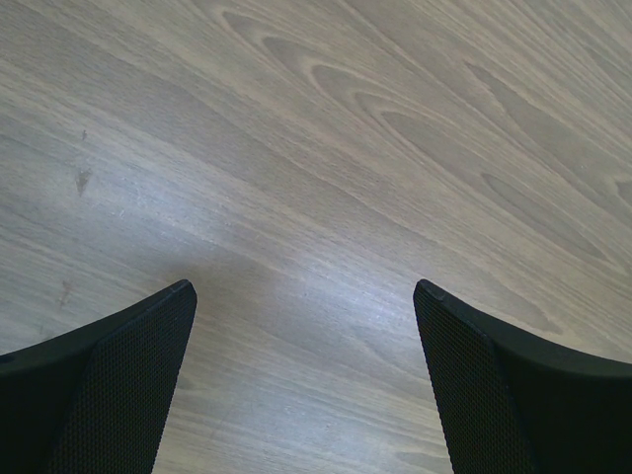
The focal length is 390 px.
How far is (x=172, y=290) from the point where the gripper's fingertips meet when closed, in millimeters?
47

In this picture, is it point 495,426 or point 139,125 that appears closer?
point 495,426

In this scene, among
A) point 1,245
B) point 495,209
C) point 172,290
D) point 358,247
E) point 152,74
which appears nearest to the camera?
point 172,290

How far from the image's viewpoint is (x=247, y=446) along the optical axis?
9.09 inches

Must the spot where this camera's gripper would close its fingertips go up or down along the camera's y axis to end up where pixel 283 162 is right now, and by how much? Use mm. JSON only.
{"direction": "up", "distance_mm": 69}

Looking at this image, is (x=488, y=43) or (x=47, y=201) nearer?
(x=47, y=201)

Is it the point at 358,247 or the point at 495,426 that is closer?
the point at 495,426

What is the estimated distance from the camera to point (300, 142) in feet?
0.820

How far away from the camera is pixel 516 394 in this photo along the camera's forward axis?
2.90 inches

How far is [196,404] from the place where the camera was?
8.75 inches

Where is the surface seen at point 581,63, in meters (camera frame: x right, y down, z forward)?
(0.236, -0.160, 0.343)

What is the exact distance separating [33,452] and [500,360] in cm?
9.0

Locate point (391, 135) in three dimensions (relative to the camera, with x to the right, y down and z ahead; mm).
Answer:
(52, -75, 273)

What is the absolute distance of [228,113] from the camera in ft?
0.771

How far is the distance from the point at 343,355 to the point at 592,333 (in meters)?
0.238

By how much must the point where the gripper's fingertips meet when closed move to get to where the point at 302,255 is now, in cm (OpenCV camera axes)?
(-0.4, -1.0, 9.8)

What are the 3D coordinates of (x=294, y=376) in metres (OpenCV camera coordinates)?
(-0.015, 0.085, 0.242)

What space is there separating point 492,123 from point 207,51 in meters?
0.218

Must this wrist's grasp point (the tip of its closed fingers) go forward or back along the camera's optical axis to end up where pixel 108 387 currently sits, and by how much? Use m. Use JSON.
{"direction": "back", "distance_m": 0.060}

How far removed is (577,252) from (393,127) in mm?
201

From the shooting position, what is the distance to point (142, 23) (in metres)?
0.221

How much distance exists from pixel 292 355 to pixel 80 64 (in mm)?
206

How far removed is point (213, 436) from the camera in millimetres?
225

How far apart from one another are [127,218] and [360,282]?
148 mm

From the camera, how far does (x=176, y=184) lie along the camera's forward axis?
0.732 feet

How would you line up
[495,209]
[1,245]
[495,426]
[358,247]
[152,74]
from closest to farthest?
1. [495,426]
2. [1,245]
3. [152,74]
4. [358,247]
5. [495,209]

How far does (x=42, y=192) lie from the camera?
201mm
